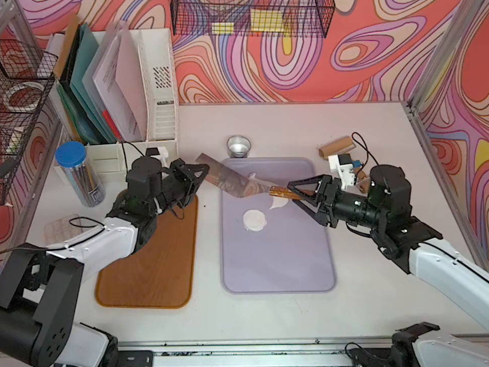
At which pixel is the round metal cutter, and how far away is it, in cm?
(238, 145), 111.3 cm
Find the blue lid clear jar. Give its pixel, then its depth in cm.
(82, 176), 89.3 cm
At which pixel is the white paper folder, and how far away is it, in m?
(118, 80), 0.859 m
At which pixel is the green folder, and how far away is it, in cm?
(95, 130), 97.4 cm
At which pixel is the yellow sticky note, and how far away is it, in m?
(261, 20), 0.917 m
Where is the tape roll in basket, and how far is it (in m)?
(8, 96), 0.878 m
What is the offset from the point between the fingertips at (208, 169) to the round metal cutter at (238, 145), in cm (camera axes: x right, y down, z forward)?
8.1, -5.4, 24.0
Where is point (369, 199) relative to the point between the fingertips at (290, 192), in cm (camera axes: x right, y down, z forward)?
12.0, -0.2, -11.6
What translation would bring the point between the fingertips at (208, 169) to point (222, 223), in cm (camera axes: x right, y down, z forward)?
3.5, 14.3, 8.3
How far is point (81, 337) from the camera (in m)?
0.567
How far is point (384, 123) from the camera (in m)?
1.191
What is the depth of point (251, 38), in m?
1.093
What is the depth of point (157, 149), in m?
0.849
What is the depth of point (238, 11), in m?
1.024
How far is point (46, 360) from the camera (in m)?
0.440
